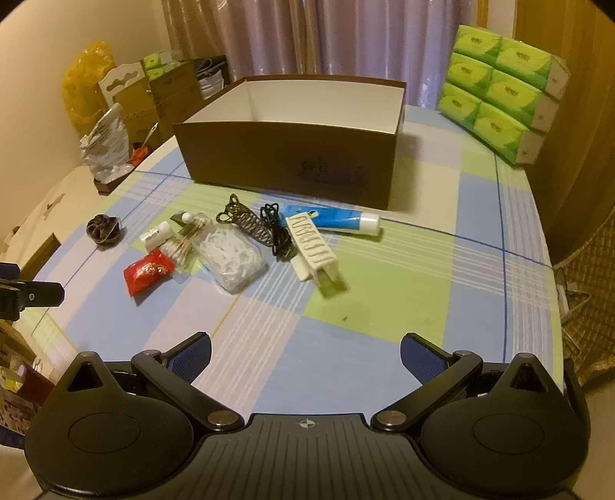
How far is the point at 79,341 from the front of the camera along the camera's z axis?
0.28m

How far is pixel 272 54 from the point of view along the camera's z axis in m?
1.32

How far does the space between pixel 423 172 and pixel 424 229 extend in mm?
140

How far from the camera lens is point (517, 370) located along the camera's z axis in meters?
0.07

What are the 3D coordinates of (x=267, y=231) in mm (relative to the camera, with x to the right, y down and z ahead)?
(-51, -46, 370)

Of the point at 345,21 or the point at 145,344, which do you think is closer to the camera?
the point at 145,344

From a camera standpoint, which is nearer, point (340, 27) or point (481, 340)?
point (481, 340)

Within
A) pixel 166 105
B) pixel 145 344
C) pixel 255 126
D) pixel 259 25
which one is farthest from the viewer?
pixel 259 25

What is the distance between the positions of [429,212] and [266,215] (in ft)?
0.75

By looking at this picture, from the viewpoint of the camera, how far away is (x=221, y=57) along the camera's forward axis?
1.36 meters

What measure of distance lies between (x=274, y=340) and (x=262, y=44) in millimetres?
1690

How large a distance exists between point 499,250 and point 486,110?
0.34 metres

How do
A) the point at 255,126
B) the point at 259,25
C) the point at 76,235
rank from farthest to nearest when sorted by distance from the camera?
the point at 259,25 → the point at 76,235 → the point at 255,126

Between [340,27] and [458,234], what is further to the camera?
[340,27]

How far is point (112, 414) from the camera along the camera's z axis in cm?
4.9

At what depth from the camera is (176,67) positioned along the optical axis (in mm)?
1100

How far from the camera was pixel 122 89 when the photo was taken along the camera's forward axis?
1.11m

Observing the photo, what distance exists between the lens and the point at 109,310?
312 millimetres

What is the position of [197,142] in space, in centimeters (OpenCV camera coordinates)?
(-17.0, -19.3, 39.6)

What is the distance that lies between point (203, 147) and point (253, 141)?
0.09m

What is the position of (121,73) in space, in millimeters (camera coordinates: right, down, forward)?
(-1023, -1065, 1068)

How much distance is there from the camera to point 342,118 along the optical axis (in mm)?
534

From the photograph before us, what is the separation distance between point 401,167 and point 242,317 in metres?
0.35
